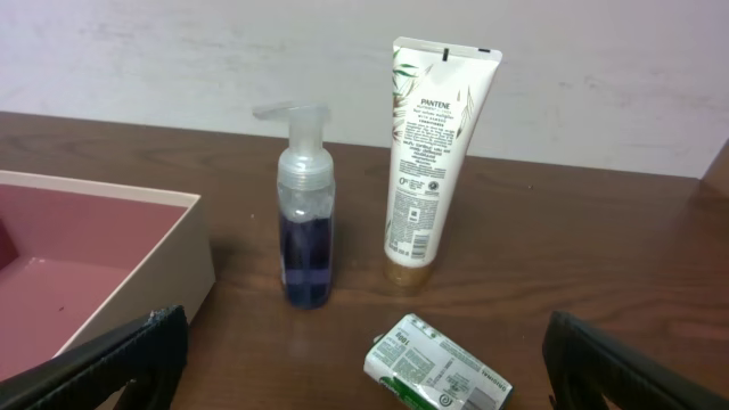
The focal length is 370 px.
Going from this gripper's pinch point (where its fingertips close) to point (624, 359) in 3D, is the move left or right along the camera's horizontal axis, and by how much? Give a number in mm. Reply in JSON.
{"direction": "right", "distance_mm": 49}

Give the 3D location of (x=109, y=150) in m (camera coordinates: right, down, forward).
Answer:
(-0.363, -0.075, 0.530)

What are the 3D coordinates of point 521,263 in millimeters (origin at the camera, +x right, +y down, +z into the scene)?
(168, 64, 388)

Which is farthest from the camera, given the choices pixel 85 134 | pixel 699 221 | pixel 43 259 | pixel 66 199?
pixel 85 134

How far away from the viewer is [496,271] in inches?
14.80

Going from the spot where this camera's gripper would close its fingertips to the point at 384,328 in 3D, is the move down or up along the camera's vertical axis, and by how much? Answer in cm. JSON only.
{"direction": "down", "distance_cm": 6.8}

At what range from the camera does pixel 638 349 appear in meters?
0.305

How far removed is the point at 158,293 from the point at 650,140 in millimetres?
703

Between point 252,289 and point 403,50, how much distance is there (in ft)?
0.772

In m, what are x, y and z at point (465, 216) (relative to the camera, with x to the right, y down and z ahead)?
(0.129, 0.017, 0.458)

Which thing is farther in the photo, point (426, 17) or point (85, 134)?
point (85, 134)

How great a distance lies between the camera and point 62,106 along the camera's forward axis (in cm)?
61.5

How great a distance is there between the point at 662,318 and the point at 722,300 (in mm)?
88

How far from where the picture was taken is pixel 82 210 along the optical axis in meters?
0.297

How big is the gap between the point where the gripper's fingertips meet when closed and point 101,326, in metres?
0.165

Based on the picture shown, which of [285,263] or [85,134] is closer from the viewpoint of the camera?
[285,263]

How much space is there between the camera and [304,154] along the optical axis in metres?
0.267

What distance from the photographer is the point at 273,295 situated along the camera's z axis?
0.325 m

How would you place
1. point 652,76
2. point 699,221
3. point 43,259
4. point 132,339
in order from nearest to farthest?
point 132,339 → point 43,259 → point 699,221 → point 652,76

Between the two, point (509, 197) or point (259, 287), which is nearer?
point (259, 287)

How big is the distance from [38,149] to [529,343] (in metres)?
0.659

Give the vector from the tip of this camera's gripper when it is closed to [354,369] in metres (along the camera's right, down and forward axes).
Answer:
(-0.004, 0.088, 0.176)

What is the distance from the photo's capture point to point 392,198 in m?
0.317

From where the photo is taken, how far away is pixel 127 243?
0.313 m

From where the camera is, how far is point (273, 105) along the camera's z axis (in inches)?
23.15

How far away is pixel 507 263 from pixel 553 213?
0.474ft

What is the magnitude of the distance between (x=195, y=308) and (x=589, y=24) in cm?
59.2
